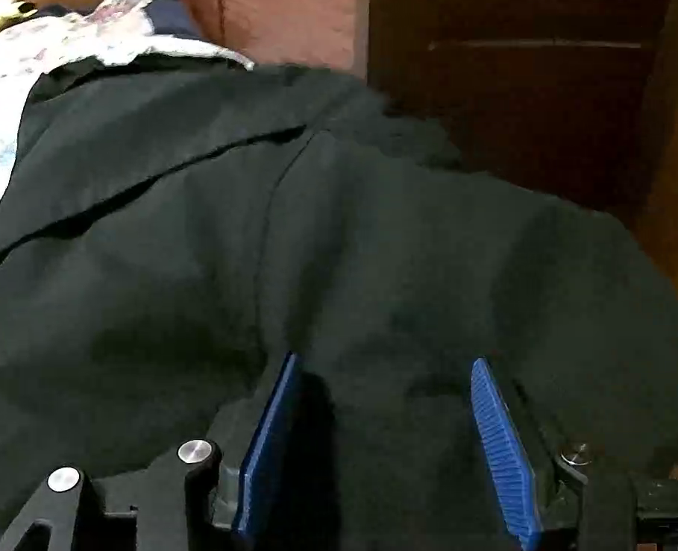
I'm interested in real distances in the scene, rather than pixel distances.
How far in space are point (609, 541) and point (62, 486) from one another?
0.087 meters

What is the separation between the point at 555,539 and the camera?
60 millimetres

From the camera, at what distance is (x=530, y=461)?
72 mm

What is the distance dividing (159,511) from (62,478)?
0.074 ft

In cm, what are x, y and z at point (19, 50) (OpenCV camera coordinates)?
(-107.3, -70.6, 115.6)

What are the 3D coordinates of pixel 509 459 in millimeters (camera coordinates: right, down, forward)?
(30, 34, 78)

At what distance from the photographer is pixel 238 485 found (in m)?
0.070

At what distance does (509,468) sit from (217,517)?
0.168 ft

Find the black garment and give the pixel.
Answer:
(316, 278)

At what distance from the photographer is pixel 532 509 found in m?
0.064

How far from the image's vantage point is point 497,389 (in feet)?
0.311

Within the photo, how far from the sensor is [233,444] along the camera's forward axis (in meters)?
0.080

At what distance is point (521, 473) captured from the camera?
0.232ft

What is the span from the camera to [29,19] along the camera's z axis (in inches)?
52.96

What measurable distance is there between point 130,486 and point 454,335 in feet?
0.281
